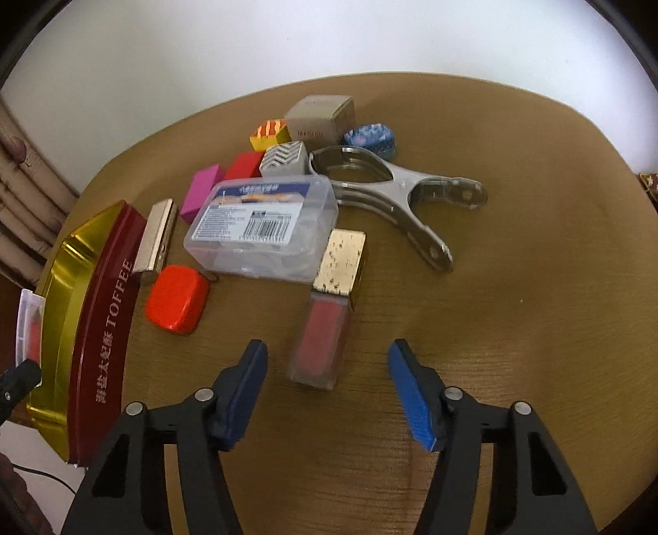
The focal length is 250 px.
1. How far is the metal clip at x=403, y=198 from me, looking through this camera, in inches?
6 in.
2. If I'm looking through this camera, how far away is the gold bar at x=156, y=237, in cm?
18 cm.
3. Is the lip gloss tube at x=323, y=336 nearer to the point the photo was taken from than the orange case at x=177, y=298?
Yep.
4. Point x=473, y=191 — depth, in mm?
144 mm.
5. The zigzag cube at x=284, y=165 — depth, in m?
0.17 m.
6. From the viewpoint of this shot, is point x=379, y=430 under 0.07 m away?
Nope.
